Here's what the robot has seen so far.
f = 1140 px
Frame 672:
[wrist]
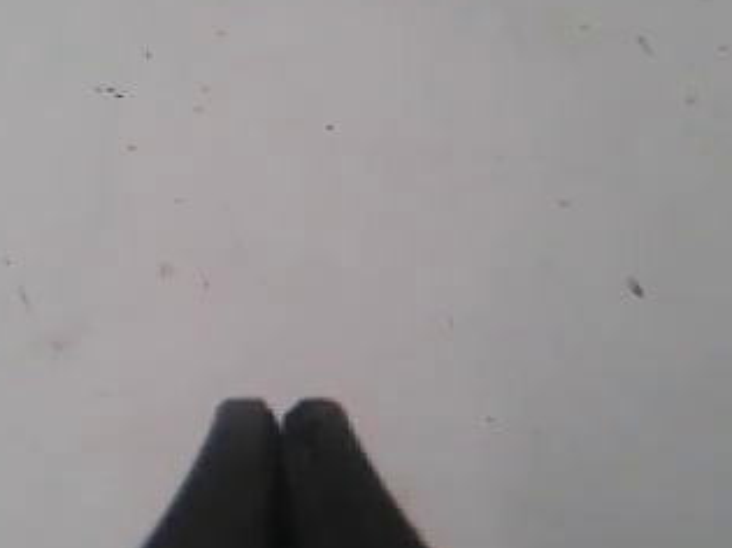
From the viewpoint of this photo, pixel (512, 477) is 23 cm away.
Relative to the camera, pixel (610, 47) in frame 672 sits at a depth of 30 cm.
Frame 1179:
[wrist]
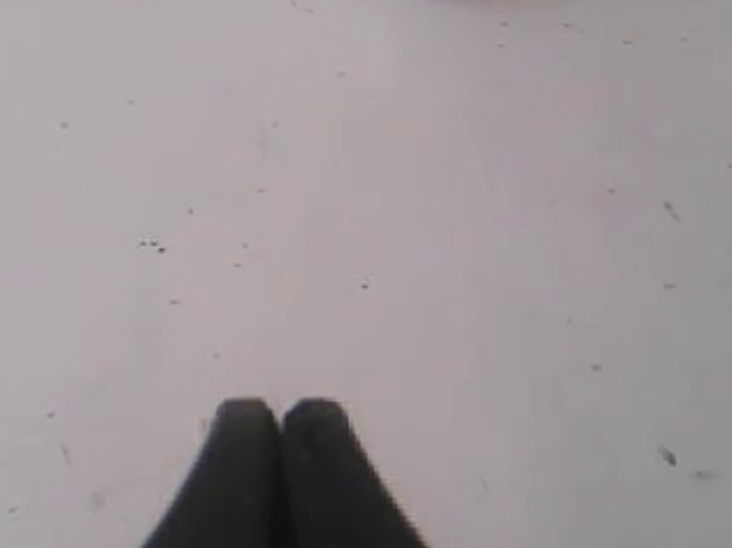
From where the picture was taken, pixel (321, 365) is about 32 cm away.
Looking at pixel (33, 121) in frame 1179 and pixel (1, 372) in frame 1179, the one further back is pixel (33, 121) in frame 1179.
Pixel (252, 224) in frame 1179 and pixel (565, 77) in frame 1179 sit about 13 cm from each other.
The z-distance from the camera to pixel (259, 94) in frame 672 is 30 cm.
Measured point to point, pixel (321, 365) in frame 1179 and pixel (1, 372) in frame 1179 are 9 cm apart.
